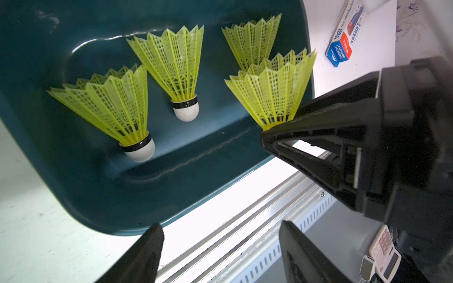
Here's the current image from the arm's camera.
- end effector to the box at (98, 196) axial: 1.1 in
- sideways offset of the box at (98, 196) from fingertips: 3.8 in to the left
